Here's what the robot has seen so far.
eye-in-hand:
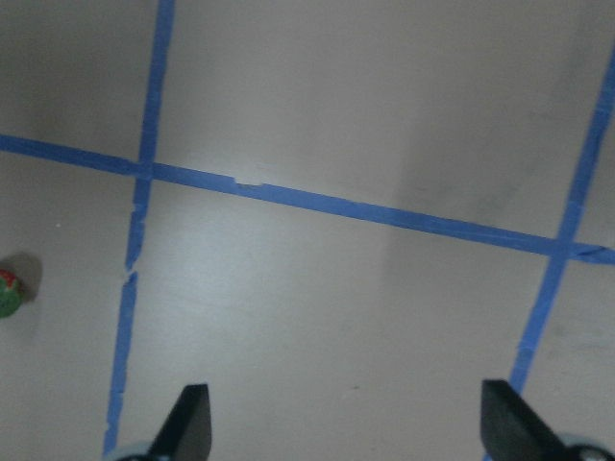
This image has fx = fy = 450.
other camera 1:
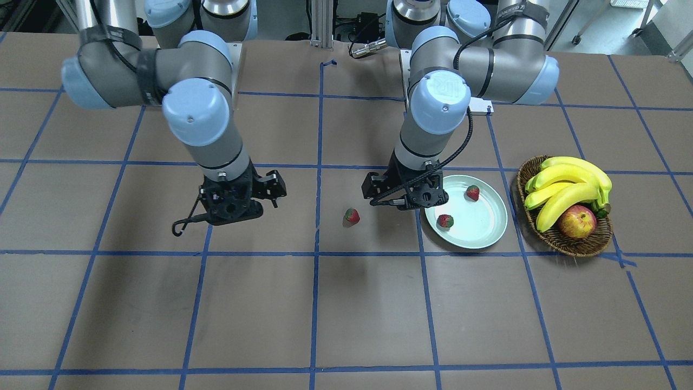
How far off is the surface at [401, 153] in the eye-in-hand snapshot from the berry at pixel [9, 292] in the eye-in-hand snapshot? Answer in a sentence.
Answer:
The surface at [401, 153] in the eye-in-hand snapshot lies at a distance from the berry at pixel [9, 292] in the eye-in-hand snapshot of about 25.4 centimeters.
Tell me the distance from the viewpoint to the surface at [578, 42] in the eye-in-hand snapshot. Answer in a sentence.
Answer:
From the lens, the surface at [578, 42] in the eye-in-hand snapshot is about 23.1 centimeters away.
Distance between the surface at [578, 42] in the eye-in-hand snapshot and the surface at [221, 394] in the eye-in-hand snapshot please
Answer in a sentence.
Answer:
Measured point to point, the surface at [578, 42] in the eye-in-hand snapshot and the surface at [221, 394] in the eye-in-hand snapshot are 28.8 centimeters apart.
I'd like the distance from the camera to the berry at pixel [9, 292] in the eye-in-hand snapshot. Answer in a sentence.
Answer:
In camera coordinates, the berry at pixel [9, 292] in the eye-in-hand snapshot has a depth of 27.7 centimeters.
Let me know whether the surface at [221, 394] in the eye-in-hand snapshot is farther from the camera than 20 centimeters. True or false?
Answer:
true
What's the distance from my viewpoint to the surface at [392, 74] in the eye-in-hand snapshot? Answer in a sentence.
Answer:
By my estimate, the surface at [392, 74] in the eye-in-hand snapshot is 24.2 centimeters from the camera.
